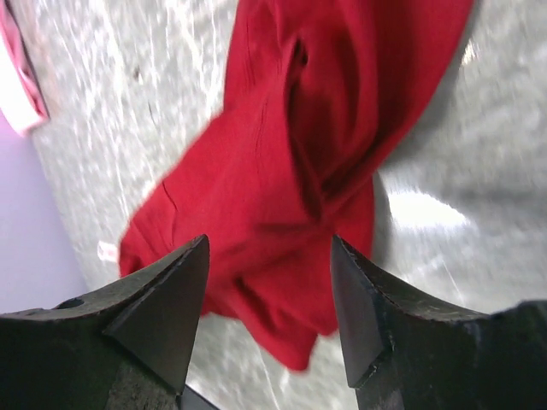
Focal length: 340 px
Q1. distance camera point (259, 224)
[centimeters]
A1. 17.6 centimeters.

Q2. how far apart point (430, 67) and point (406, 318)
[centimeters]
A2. 11.9 centimeters.

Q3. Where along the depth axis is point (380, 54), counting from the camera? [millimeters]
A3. 144 millimeters.

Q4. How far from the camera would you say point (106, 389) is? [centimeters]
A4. 6.7 centimeters.

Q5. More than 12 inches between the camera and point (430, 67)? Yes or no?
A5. No.

